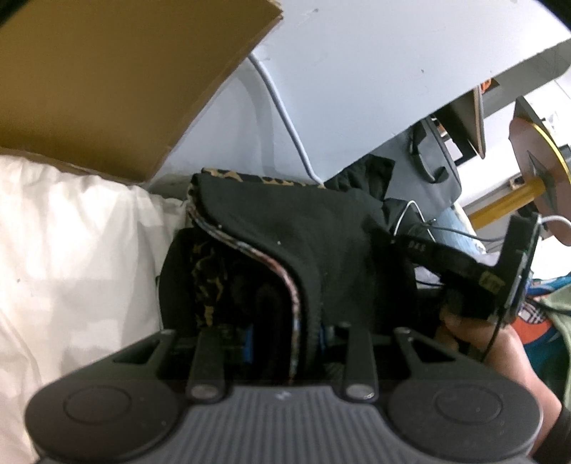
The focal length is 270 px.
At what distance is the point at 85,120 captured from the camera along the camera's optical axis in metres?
0.133

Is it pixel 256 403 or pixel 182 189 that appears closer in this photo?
pixel 256 403

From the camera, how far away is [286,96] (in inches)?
7.31

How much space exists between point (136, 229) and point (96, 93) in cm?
10.7

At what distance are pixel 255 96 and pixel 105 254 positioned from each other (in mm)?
161

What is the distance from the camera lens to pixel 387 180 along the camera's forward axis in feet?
1.589

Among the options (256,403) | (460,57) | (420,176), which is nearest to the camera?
(256,403)

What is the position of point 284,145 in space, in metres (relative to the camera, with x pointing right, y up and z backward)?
(0.001, 0.095, -0.228)

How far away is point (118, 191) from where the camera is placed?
17.1 cm

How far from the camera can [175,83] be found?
12.5cm

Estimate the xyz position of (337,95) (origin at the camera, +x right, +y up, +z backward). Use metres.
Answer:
(0.046, 0.133, -0.195)

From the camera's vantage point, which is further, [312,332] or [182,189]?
[182,189]

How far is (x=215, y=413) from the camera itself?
0.169 ft

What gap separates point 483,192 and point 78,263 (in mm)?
2194

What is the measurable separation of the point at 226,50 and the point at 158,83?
47 millimetres

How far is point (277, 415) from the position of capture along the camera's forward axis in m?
0.052

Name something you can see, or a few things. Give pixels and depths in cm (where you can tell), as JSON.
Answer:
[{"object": "white pillow", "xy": [71, 249], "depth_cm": 13.5}, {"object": "black garment", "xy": [293, 235]}]

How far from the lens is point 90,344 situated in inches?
4.96
